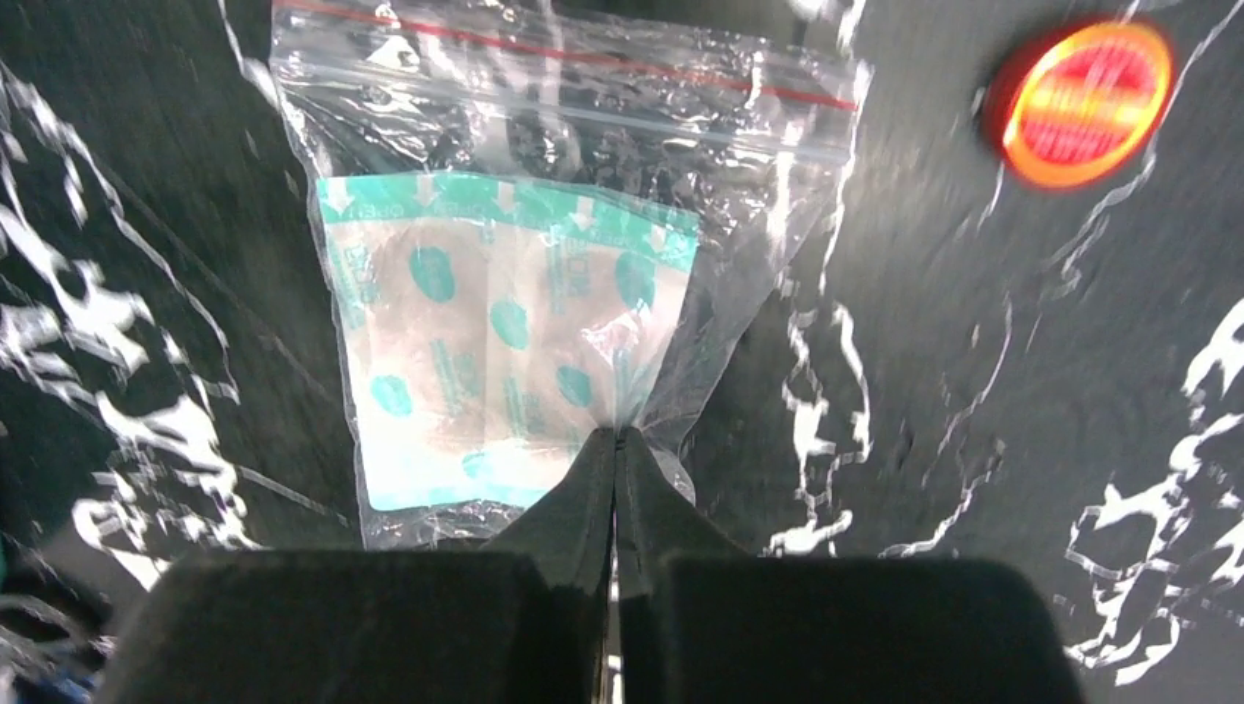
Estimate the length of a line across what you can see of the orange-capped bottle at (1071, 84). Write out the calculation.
True size ~ 2.6 cm
Opposite edges: (1033, 38), (1131, 156)
Size in pixels = sqrt((1131 - 1033)**2 + (156 - 38)**2) = 153 px
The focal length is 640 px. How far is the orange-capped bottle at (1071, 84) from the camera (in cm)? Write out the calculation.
Depth = focal length * true size / size in pixels = 640 * 2.6 / 153 = 10.9 cm
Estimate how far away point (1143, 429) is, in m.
0.147
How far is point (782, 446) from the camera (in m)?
0.154
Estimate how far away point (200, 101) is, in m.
0.113
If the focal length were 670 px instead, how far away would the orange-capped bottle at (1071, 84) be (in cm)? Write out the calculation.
Depth = focal length * true size / size in pixels = 670 * 2.6 / 153 = 11.4 cm
